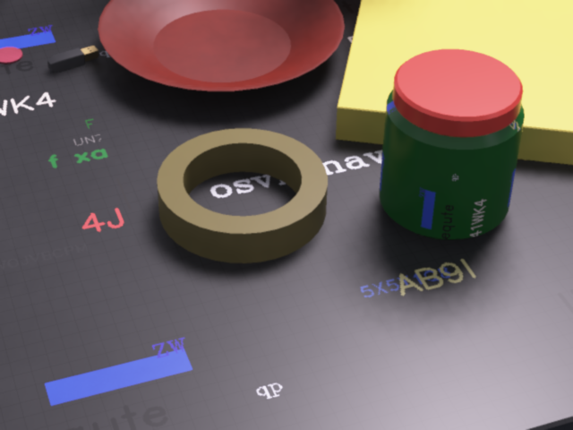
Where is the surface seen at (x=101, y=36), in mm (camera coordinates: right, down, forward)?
(-138, -133, 911)

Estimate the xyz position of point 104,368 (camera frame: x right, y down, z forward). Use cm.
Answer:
(-10.2, 8.6, 68.4)

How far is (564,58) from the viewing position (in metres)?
0.889

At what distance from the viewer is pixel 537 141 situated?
82.8 centimetres

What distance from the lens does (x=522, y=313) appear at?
724mm

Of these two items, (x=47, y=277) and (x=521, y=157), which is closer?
(x=47, y=277)

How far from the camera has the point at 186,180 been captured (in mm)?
794

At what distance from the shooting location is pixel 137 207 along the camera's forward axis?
0.794 meters

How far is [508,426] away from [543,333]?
77 mm

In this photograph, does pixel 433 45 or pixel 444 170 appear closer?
pixel 444 170

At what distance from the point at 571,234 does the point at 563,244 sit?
0.039ft

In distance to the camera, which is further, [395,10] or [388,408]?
[395,10]

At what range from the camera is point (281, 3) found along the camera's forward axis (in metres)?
0.977

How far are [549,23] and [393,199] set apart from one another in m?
0.245

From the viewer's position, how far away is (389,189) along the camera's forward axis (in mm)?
772

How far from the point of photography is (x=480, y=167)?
0.732 metres

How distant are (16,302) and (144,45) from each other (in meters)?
0.282
